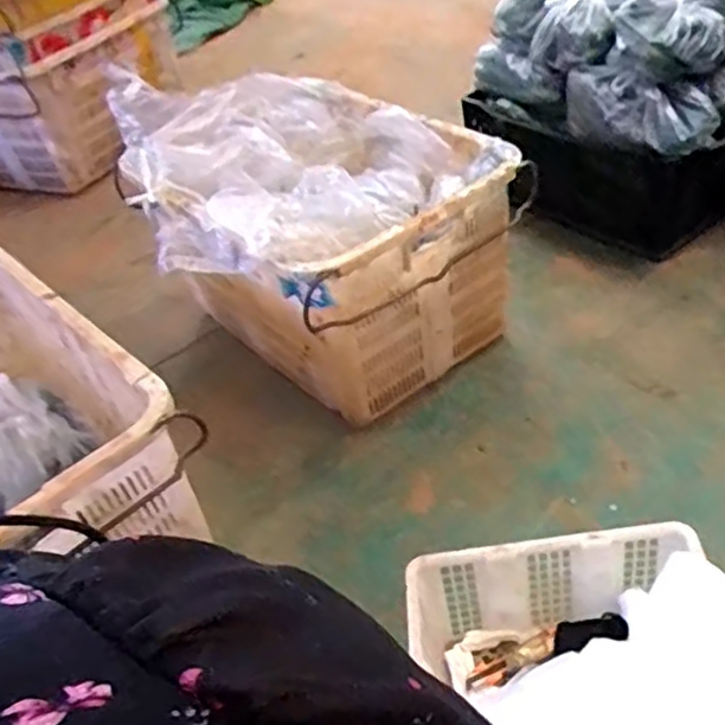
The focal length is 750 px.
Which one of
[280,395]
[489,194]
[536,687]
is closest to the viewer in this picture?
[536,687]

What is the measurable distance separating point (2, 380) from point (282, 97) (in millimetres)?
737

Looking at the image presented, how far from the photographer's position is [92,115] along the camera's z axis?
2157mm

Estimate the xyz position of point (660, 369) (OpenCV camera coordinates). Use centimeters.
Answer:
(55.9, 1.5, 136.0)

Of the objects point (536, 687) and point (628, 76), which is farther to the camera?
point (628, 76)

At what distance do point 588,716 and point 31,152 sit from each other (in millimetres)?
2017

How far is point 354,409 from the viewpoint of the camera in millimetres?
1330

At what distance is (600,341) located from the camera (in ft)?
4.808

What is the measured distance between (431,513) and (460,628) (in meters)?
0.201

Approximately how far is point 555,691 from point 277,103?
119.4 centimetres

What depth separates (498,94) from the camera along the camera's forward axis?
1.745 m

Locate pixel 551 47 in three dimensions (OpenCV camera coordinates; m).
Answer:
(0.409, -0.662, 1.621)

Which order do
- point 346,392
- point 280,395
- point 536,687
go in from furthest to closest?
1. point 280,395
2. point 346,392
3. point 536,687

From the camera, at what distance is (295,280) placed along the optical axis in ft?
3.617

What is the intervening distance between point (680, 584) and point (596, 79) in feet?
3.495

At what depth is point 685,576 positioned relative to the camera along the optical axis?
0.838 metres

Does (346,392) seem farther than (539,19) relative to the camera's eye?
No

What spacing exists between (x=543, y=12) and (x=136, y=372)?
4.051 feet

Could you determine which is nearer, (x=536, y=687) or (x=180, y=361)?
(x=536, y=687)

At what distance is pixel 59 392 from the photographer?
135.7 centimetres

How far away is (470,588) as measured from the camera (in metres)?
0.931

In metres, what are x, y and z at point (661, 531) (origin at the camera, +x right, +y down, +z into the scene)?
(0.367, 0.208, 0.877)

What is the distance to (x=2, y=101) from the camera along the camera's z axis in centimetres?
203.2
